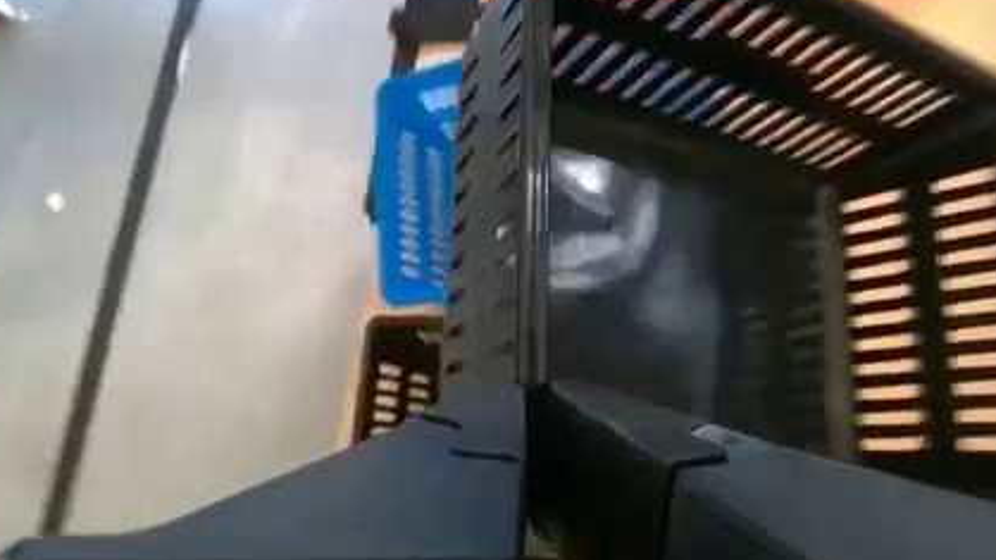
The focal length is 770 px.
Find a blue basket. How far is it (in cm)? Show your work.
Location: (418, 96)
Opposite edges: (404, 306), (420, 71)
Size in the image = sqrt((420 - 404)^2 + (306 - 71)^2) = 236 px
Real size: about 11.6 cm
Depth = focal length * real size / size in the image = 770 * 11.6 / 236 = 37.8 cm
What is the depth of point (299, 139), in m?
1.593
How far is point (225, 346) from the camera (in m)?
1.511
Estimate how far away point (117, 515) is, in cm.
148.6
